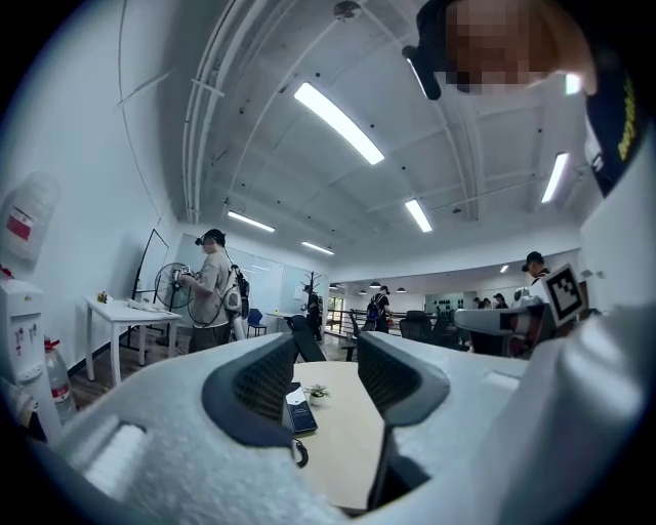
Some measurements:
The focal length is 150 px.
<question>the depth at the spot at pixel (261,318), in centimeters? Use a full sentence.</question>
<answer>The depth of the spot at pixel (261,318) is 417.3 centimeters.</answer>
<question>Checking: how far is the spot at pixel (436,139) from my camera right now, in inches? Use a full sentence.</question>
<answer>Looking through the camera, the spot at pixel (436,139) is about 72.5 inches away.</answer>
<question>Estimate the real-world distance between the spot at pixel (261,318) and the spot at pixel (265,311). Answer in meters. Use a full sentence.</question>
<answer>The direct distance between the spot at pixel (261,318) and the spot at pixel (265,311) works out to 0.348 meters.</answer>
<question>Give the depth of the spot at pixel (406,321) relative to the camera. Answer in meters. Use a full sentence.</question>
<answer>Measured from the camera, the spot at pixel (406,321) is 2.134 meters away.</answer>
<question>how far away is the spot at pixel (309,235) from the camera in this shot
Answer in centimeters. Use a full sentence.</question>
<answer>Along the camera's viewing axis, the spot at pixel (309,235) is 568.1 centimeters out.</answer>
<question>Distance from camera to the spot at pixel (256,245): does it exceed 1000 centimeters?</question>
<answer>no</answer>
